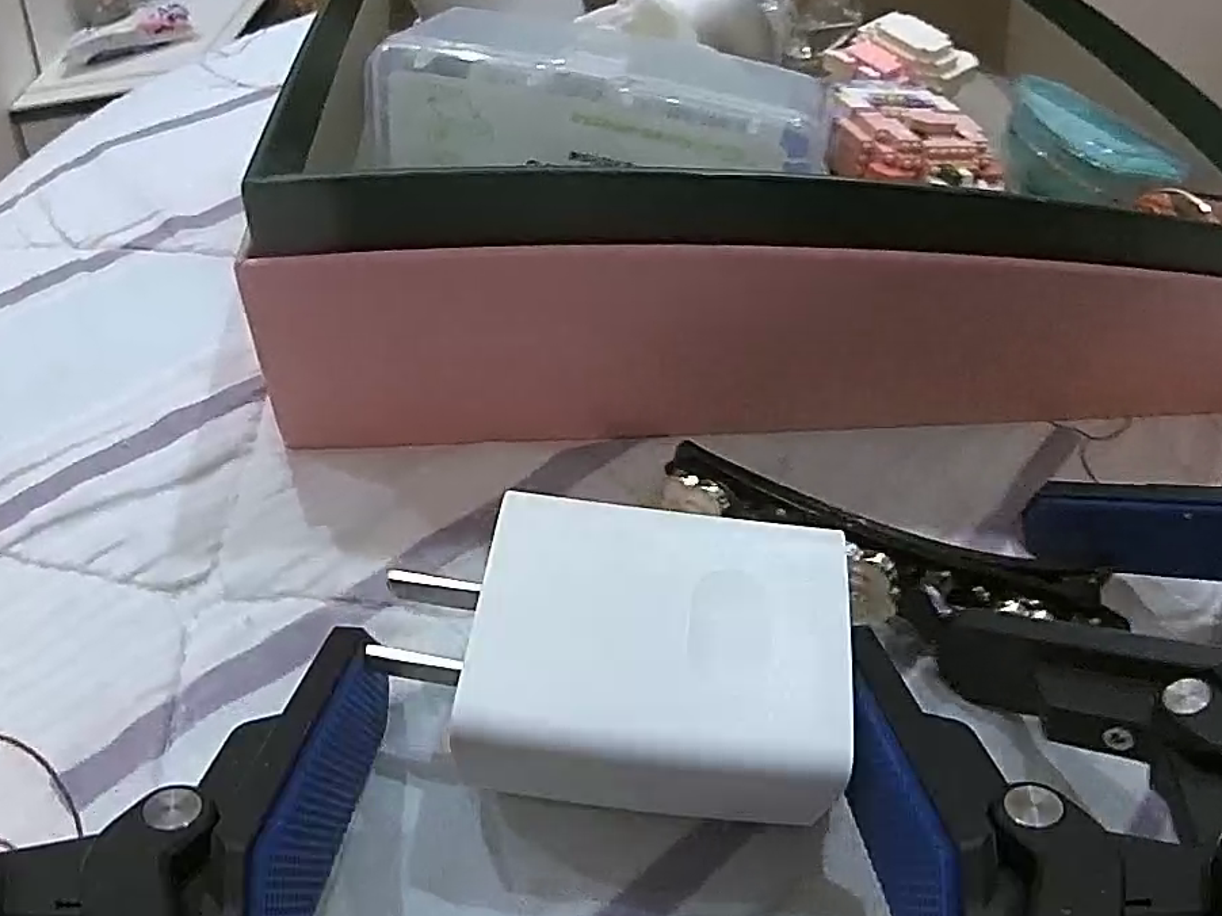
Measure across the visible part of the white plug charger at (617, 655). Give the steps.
Actual span: about 4.1 cm
Endpoints: (598, 807), (636, 507)
Span in pixels = sqrt((636 - 598)^2 + (807 - 507)^2) = 302 px
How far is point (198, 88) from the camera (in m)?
0.257
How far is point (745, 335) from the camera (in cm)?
14.7
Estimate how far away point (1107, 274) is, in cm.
14.4
